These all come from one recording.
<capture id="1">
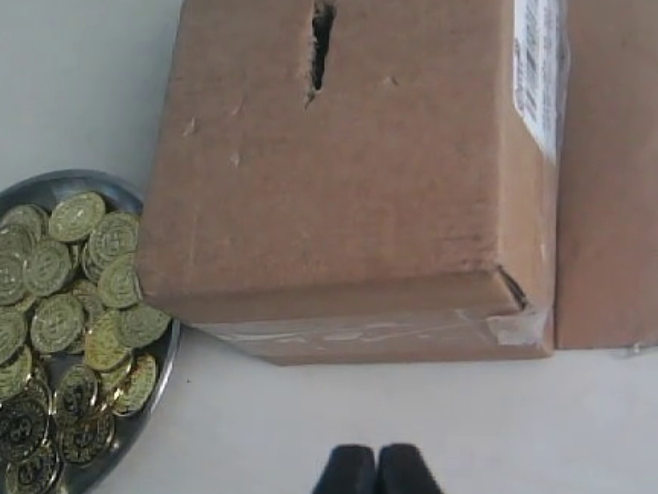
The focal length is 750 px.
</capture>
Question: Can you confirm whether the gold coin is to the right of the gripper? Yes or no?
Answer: No

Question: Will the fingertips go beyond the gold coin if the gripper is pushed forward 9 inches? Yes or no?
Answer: No

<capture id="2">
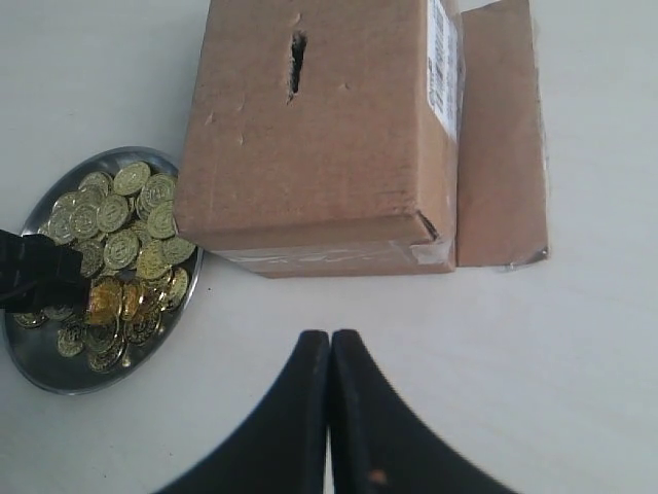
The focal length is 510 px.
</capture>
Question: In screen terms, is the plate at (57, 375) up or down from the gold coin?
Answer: Down

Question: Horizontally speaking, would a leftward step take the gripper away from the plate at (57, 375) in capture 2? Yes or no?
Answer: No

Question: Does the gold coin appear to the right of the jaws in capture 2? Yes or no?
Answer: No

